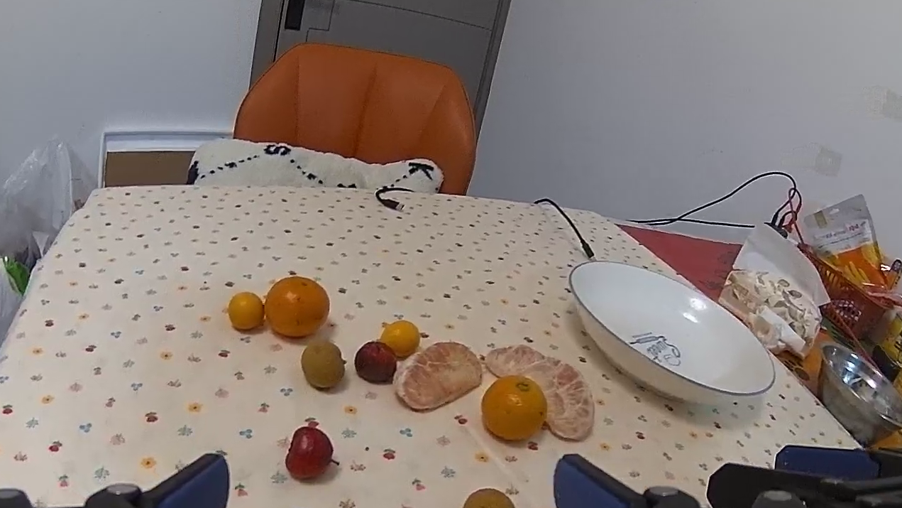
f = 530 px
Prompt: select one, left or right: which side of the small red fruit at 311,448 is the white plate at 673,339 on in the picture?
1: right 2: left
Response: 1

Prompt: If the robot picked up the small red fruit at 311,448, which way would it have to carry it in the image to reach the white plate at 673,339, down or up?
1: up 2: down
Response: 1

Prompt: Going by the image alone, is the small brownish-green round fruit at 322,364 on the right or the left of the white plate at 673,339?
1: left 2: right
Response: 1

Prompt: Is the small red fruit at 311,448 too wide to go between the gripper's fingers at their full opening of 5 cm?
1: No 2: Yes
Response: 1

Prompt: The small brownish-green round fruit at 322,364 stays put; to reach it, must the white plate at 673,339 move farther from the camera or closer to it?
1: farther 2: closer
Response: 2

Prompt: Is the white plate at 673,339 at a larger or smaller distance from the camera than the small red fruit at 311,448? Select farther or closer.
1: farther 2: closer
Response: 1

